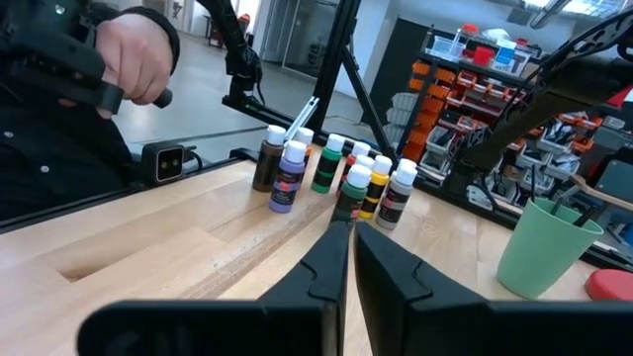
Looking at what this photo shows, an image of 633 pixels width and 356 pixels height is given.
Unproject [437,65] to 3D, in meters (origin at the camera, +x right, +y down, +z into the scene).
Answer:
(0.872, -0.837, 2.332)

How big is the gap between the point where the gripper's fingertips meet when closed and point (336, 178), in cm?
52.0

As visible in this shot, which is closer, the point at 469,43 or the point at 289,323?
the point at 289,323

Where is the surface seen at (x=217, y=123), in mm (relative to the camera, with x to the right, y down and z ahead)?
(-1010, -579, 3227)

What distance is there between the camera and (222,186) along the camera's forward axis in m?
0.48

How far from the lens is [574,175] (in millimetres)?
1867

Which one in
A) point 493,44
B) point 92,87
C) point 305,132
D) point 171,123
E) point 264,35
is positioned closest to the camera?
point 92,87

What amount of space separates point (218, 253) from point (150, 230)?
0.08 m

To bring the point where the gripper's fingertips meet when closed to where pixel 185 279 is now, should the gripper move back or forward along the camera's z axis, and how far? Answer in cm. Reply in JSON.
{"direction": "forward", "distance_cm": 19.3}

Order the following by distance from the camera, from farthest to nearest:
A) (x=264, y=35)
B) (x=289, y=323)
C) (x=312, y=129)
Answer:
(x=264, y=35) > (x=312, y=129) > (x=289, y=323)

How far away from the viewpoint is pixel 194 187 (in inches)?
17.92

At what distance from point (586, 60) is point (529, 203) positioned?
0.596 feet

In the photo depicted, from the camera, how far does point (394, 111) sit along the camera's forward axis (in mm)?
2693

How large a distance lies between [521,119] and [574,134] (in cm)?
177.5

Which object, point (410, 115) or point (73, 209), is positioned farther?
point (410, 115)

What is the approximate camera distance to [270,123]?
2.775 feet

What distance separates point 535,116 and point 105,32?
53.8 cm

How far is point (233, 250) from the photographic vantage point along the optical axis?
0.36 m

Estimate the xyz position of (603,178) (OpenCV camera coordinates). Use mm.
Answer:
(1578, -13, 1760)

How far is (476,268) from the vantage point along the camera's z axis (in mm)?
478

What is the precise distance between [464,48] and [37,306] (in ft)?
8.33

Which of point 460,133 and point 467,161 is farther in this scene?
point 460,133

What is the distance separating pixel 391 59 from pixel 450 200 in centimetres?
330.1

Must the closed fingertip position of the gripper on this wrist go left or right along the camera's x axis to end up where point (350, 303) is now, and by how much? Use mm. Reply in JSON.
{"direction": "right", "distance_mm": 24}

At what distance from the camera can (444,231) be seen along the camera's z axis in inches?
22.05

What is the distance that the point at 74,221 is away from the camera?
0.33 m

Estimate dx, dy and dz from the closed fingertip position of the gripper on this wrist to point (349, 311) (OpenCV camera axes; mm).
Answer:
(22, 114, 217)
